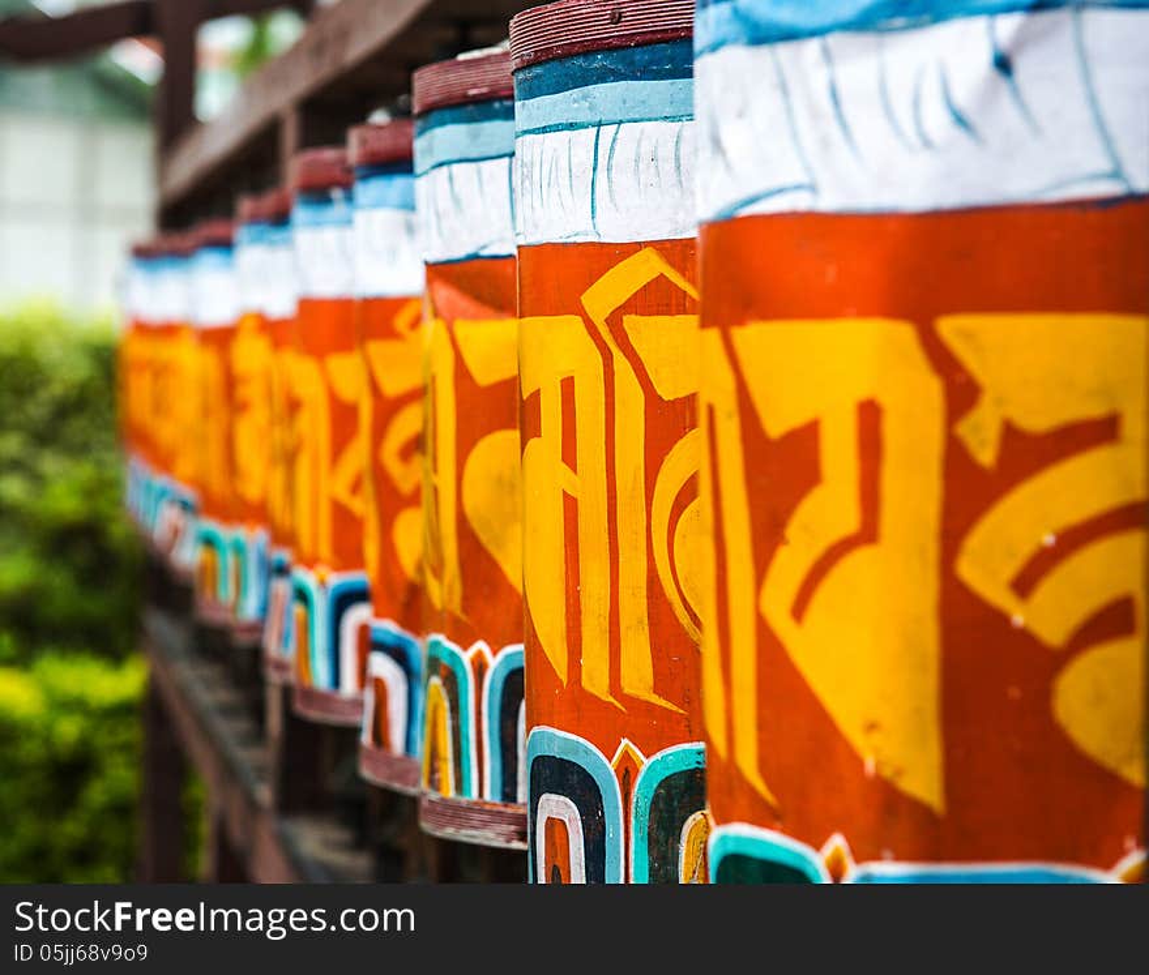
[request] camera to the wooden beam at (x=238, y=772) distance pls
Use cm. Digits only.
[reply] 357
[request] distance from camera to the spot at pixel (x=956, y=73) (cm)? Digits only.
[reply] 138
[request] Need depth of the cylindrical drum at (x=472, y=456) from the camera. Use cm. Digits only.
[reply] 191
[request] How far is the spot at pixel (x=585, y=195) from me, looking through this camera (cm)? Digits only.
[reply] 169
[request] How far into the scene is the spot at pixel (x=1148, y=105), counting from the camera (cm)? Digits only.
[reply] 138
[request] Guess how far the spot at pixel (x=970, y=300) is from the lens. Use cm. Digits only.
[reply] 138
[request] Checking: how far is the cylindrical drum at (x=472, y=456) from the spot at pixel (x=585, y=195) (cm)? Digits only.
[reply] 28
